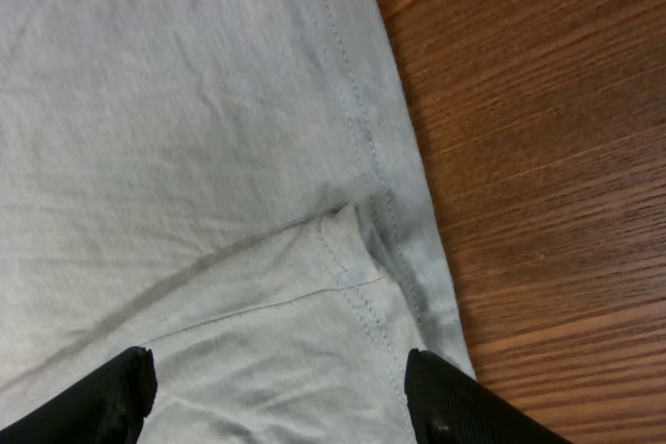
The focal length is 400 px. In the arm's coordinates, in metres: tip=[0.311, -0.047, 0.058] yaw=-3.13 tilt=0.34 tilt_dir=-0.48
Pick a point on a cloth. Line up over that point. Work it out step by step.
Cloth: pixel (137, 139)
Spot straight below the gripper: (333, 263)
Offset right in the picture ≈ -0.088 m
Offset up in the picture ≈ 0.047 m
Picture right, in the arm's axes = (cos(yaw), sin(yaw)) = (cos(-3.13), sin(-3.13)) = (-1.000, -0.012)
Picture up, in the arm's axes = (-sin(yaw), cos(yaw)) = (0.012, -1.000)
Move = offset right · picture right + offset up · picture up = -0.088 · (-1.000, -0.012) + 0.047 · (0.012, -1.000) = (0.089, -0.046) m
Target = tip + move = (0.311, -0.047) + (0.089, -0.046) = (0.400, -0.093) m
Distance to move = √(0.089² + (-0.046)²) = 0.100 m
Lined up before moving (within 0.02 m)? 0.100 ≥ 0.02, so no
